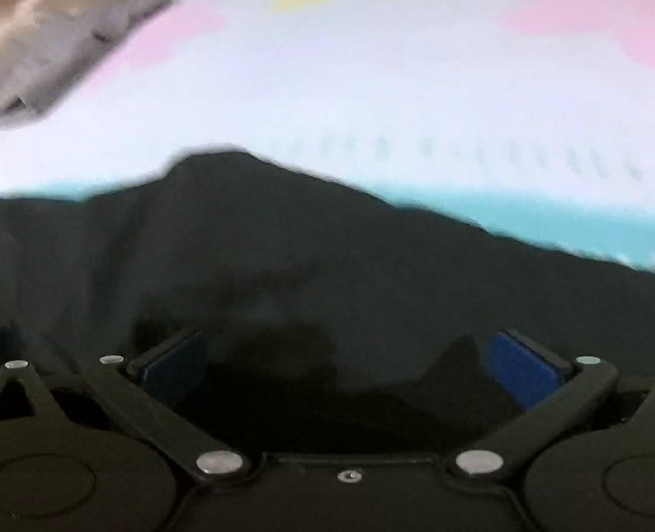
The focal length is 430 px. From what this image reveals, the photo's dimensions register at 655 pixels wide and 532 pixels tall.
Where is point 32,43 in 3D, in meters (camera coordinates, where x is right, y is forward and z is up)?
(-0.505, 0.554, 0.359)

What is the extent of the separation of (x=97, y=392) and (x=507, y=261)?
0.551ft

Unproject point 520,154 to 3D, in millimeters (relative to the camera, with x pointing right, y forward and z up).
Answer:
(123, 258, 70)

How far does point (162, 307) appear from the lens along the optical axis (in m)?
0.207

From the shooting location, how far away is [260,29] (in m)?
0.447

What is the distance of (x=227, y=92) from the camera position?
370mm

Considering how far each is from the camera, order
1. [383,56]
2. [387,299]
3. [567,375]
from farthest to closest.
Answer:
[383,56] → [387,299] → [567,375]

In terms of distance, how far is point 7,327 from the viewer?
9.76 inches

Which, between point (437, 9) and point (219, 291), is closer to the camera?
point (219, 291)

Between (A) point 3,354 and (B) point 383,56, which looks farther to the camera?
(B) point 383,56

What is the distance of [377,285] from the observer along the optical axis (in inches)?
7.61

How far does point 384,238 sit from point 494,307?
0.061 m

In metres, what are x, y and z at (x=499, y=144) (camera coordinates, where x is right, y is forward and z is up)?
(0.112, 0.267, 0.078)

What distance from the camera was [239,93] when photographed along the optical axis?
0.365 meters

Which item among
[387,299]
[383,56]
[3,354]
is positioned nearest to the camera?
[387,299]

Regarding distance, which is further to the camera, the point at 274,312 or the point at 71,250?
the point at 71,250

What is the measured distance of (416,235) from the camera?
203 millimetres

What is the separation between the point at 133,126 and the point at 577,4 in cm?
49.6

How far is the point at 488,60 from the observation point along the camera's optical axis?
1.085 ft

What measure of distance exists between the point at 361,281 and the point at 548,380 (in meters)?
0.111

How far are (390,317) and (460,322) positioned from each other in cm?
2.9

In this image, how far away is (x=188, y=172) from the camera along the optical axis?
269mm

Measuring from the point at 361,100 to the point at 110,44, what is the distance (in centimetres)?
45.6
